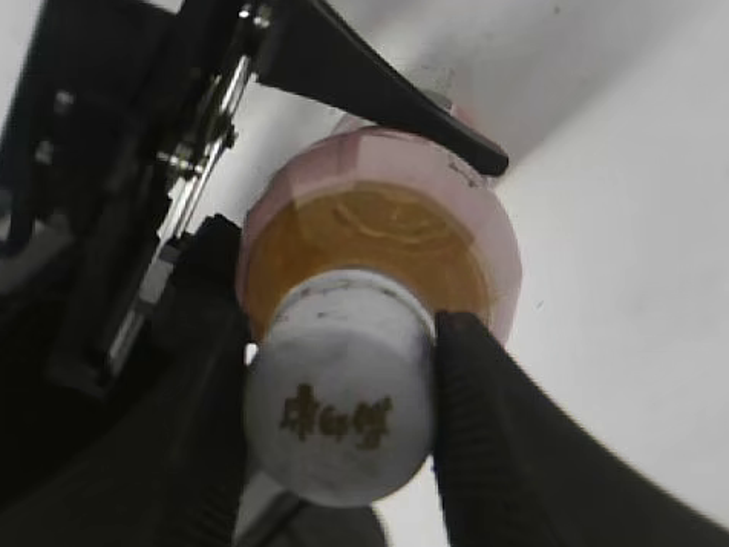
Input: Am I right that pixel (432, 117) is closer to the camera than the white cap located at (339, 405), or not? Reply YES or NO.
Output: NO
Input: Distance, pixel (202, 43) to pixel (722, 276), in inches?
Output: 9.3 in
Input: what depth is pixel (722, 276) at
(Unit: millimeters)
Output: 311 mm
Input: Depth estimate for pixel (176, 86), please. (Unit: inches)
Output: 6.5 in
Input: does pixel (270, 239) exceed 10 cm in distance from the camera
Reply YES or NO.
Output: YES
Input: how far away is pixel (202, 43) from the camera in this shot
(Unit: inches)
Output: 6.6 in
